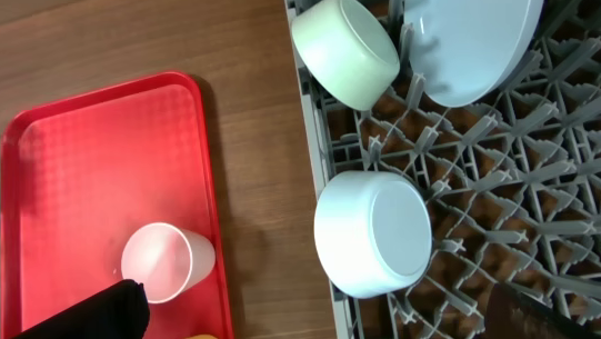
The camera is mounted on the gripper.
Find the depth of the spot at (290,285). Report lengths in cm.
41.5 centimeters

How far apart, point to point, are the spot at (491,10) and the spot at (290,285) (cm)?
33.8 centimeters

If you measured straight from the spot at (331,337) to the spot at (161,177) with a ruler, what would you get (cm)?
28.4 centimeters

